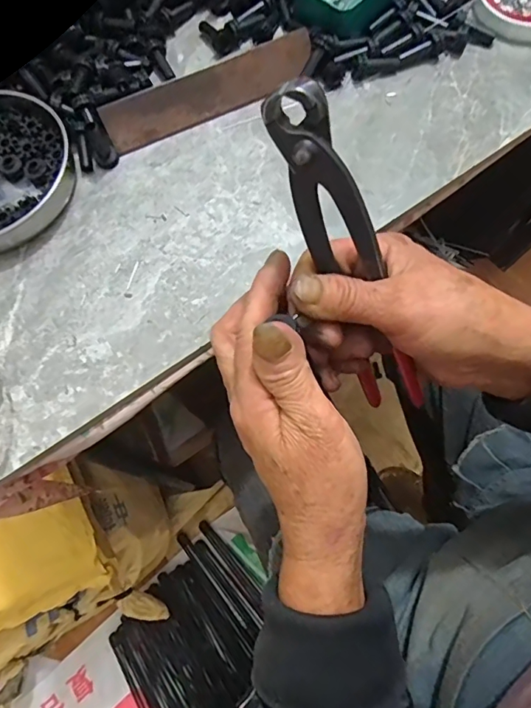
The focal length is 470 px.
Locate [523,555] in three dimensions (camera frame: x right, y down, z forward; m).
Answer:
(0.182, 0.142, 0.329)

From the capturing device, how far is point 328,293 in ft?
0.77

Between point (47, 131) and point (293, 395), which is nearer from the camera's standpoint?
point (293, 395)

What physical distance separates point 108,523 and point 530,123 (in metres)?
0.82

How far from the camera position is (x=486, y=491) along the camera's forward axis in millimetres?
473

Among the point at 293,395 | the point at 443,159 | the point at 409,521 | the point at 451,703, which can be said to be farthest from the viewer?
the point at 409,521

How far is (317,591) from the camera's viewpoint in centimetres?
22.2

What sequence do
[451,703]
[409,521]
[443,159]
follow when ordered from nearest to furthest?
[451,703], [443,159], [409,521]

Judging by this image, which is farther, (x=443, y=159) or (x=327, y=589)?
(x=443, y=159)

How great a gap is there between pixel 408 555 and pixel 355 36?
0.46 metres

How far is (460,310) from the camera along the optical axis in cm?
21.9

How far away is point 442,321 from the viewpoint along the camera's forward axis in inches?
8.61

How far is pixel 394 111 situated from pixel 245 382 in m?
0.29

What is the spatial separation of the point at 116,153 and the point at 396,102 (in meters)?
0.24

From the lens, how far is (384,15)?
410 millimetres

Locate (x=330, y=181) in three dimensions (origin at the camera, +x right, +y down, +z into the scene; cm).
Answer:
(2.9, -7.7, 20.8)

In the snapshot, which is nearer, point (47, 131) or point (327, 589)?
point (327, 589)

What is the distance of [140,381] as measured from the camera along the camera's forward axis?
0.32 meters

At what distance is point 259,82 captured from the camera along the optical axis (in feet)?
1.27

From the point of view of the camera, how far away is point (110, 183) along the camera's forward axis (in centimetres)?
37.8

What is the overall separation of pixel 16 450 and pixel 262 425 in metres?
0.18

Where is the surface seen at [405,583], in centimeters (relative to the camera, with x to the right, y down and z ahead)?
(12.0, 19.7, 40.1)

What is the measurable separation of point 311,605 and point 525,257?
1271 millimetres
